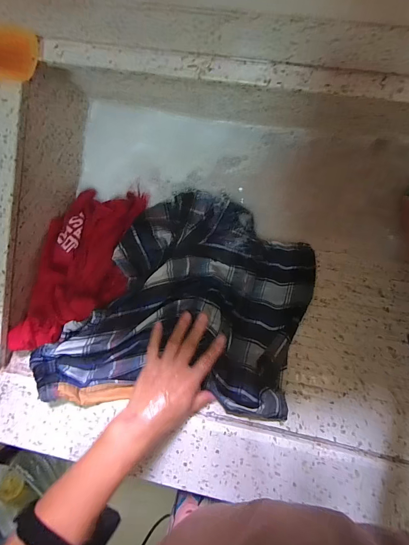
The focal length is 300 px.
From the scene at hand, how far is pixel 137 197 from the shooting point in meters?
0.558

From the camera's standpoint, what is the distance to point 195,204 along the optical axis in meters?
0.541

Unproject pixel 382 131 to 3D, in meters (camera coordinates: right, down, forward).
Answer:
(0.280, -0.222, 0.470)

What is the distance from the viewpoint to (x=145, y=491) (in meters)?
0.825

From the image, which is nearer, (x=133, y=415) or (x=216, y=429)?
(x=133, y=415)

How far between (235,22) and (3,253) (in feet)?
1.321

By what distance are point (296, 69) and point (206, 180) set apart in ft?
0.768

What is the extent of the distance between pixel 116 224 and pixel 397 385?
0.508 m

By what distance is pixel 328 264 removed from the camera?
1.686 ft

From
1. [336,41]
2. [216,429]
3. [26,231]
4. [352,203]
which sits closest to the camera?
[336,41]

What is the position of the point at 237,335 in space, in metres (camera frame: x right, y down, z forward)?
(0.050, 0.098, 0.462)

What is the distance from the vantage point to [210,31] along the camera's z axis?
1.035 feet

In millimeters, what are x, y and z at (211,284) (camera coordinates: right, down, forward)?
(12, 20, 499)

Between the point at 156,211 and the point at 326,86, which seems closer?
the point at 326,86

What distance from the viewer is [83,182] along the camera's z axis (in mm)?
564

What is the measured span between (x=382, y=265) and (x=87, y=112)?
58.5 cm

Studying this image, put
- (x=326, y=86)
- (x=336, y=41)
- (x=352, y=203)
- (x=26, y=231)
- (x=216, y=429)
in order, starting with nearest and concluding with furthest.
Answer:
(x=336, y=41) < (x=326, y=86) < (x=216, y=429) < (x=26, y=231) < (x=352, y=203)

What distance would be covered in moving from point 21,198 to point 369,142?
54.4 centimetres

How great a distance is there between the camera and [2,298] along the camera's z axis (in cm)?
42.7

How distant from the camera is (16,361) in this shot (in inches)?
18.41

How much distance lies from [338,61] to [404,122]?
0.205 meters

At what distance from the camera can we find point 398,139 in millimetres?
471

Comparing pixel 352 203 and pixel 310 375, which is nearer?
pixel 310 375
